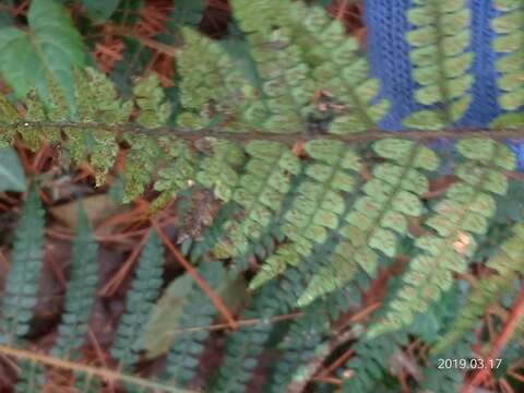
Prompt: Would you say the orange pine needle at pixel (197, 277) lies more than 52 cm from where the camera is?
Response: No.

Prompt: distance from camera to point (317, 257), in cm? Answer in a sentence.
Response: It's about 30.9 cm away.

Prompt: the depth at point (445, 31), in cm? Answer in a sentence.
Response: It's about 23.0 cm away.

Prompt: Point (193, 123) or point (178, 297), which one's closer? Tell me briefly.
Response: Point (193, 123), I think.

